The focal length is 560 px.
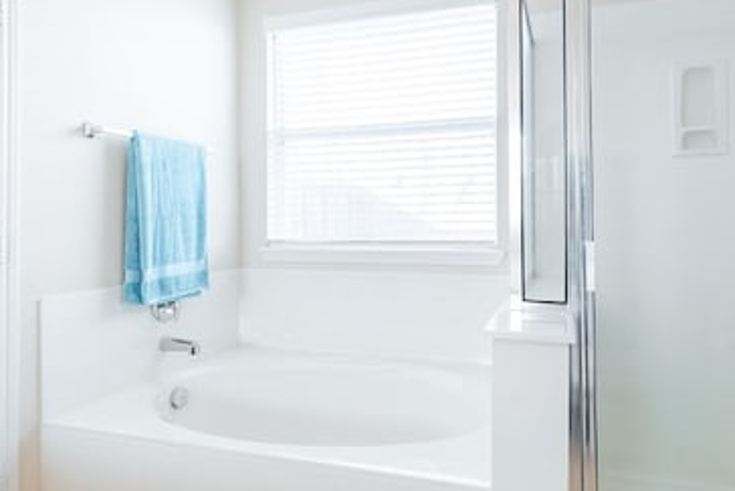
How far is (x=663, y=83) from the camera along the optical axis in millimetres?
1499

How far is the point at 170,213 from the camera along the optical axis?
240 centimetres

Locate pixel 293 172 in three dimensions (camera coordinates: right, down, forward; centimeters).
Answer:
(-37, -39, 295)

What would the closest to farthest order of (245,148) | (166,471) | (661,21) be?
(661,21)
(166,471)
(245,148)

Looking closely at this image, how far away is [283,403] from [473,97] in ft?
5.48

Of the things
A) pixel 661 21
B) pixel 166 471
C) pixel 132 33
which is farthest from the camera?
pixel 132 33

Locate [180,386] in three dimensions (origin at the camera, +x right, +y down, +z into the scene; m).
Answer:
(-0.79, 0.60, 2.53)

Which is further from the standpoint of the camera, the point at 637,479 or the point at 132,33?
the point at 132,33

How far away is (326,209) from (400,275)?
53cm

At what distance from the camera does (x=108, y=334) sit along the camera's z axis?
7.37ft

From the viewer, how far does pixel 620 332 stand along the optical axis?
1.53 meters

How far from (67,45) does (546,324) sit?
73.5 inches

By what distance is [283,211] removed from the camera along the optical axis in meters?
2.98

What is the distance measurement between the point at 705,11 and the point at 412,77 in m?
1.38

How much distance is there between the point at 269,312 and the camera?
117 inches

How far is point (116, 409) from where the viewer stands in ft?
6.87

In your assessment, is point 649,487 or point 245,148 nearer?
point 649,487

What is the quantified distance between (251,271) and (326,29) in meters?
1.31

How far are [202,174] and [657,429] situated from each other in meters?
2.07

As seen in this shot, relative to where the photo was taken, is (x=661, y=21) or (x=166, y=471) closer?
(x=661, y=21)

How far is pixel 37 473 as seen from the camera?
2005 millimetres

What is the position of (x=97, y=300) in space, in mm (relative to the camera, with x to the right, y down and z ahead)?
(-996, 196, 2202)

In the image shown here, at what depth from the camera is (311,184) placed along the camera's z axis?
2.90 meters
